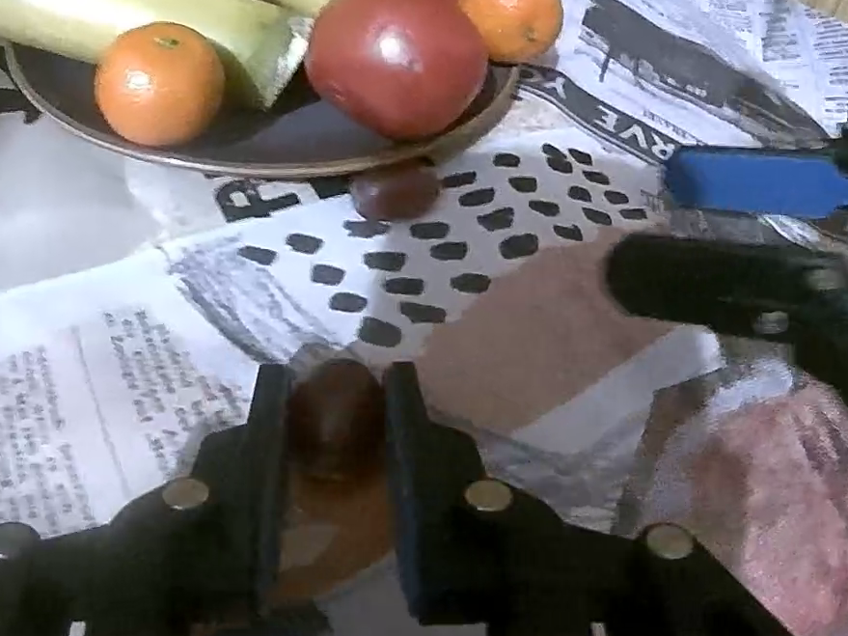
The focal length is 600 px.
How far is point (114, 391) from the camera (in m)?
0.127
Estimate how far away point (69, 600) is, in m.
0.061
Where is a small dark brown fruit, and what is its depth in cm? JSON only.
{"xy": [337, 407], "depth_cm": 11.2}
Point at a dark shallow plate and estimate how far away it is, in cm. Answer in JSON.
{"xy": [304, 137], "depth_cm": 17.9}
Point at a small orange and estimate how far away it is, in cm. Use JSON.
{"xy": [159, 80], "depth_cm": 13.8}
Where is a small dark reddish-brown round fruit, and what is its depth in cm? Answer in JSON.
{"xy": [396, 54], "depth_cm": 14.4}
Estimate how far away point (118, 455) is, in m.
0.116
